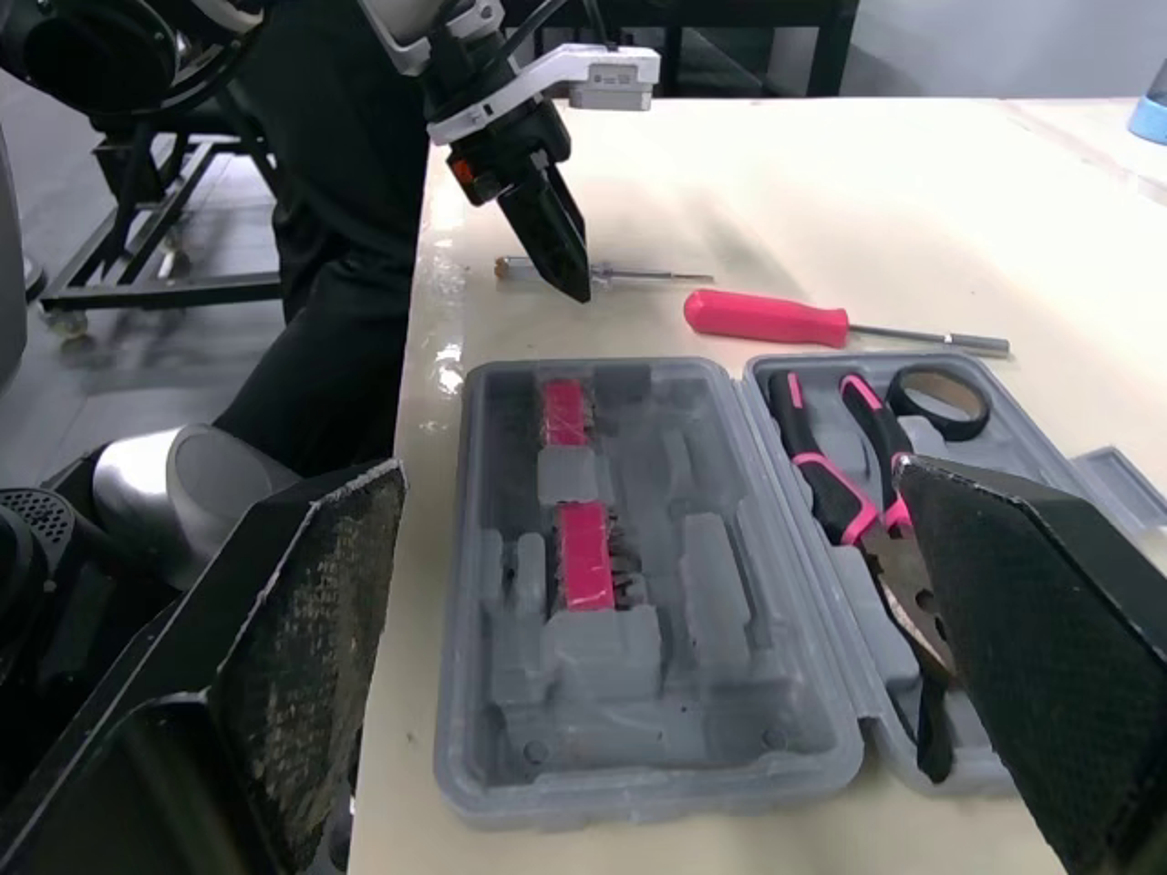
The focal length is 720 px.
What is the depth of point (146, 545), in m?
0.378
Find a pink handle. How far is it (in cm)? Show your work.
Location: (732, 314)
Opposite edges: (684, 308), (848, 329)
Apparent size = √((848 - 684)² + (329 - 308)²) = 165 px
True size ≈ 8.4 cm
Distance = focal length · true size / apparent size = 720 · 8.4 / 165 = 36.7 cm
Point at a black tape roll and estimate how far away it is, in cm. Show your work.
Location: (921, 381)
Opposite edges: (894, 377), (985, 424)
Apparent size = √((985 - 894)² + (424 - 377)²) = 102 px
True size ≈ 4.2 cm
Distance = focal length · true size / apparent size = 720 · 4.2 / 102 = 29.6 cm
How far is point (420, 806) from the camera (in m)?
0.196
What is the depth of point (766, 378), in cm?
32.7
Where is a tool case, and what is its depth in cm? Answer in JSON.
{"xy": [735, 693], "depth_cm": 21.5}
